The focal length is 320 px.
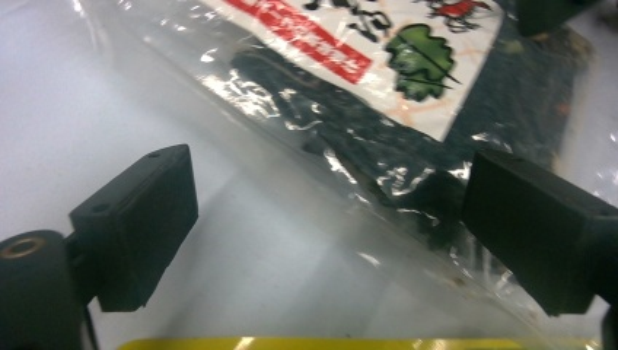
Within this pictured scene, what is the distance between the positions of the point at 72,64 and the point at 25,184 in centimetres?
4.9

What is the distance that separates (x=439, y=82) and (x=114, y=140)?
0.11m

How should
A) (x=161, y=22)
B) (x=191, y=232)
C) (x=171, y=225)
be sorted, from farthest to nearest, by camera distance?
(x=161, y=22)
(x=191, y=232)
(x=171, y=225)

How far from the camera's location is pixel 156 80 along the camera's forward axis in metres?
0.12

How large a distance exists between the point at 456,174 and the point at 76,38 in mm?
150

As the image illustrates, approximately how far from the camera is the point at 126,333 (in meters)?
0.09

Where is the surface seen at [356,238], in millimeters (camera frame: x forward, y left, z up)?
(113, -17, -23)

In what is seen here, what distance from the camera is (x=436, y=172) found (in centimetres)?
9.1

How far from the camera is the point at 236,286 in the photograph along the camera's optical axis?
3.94 inches

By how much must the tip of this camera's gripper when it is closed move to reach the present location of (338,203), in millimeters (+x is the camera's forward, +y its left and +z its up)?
(9, -6, -15)

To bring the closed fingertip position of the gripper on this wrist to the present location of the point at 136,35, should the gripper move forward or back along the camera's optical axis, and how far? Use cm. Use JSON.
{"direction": "forward", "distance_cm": 2.3}

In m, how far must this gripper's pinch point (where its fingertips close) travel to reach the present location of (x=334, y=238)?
0.03

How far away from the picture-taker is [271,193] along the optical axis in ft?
0.38

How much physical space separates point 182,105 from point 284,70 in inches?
1.95

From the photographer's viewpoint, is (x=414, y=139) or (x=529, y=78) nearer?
(x=414, y=139)

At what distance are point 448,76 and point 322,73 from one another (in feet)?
0.14

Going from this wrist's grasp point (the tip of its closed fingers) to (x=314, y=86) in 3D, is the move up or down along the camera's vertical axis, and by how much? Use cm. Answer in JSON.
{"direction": "up", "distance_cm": 2.2}

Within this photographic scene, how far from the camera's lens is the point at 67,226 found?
97 millimetres

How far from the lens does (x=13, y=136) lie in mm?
104

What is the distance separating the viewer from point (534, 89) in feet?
0.38

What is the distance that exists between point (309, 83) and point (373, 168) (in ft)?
0.10

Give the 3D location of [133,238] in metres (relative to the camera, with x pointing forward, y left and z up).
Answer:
(0.066, 0.037, -0.013)

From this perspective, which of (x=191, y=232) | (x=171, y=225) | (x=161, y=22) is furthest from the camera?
(x=161, y=22)

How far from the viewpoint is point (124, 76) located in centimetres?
12.2

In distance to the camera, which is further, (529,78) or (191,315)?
(529,78)

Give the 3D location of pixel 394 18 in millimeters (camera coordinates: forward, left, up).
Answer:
(119, -32, 59)

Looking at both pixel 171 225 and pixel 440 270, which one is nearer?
pixel 171 225
